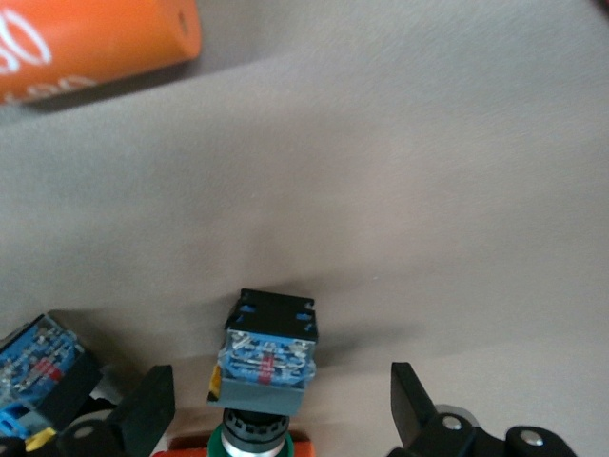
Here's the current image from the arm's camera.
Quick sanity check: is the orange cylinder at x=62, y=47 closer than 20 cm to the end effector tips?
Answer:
Yes
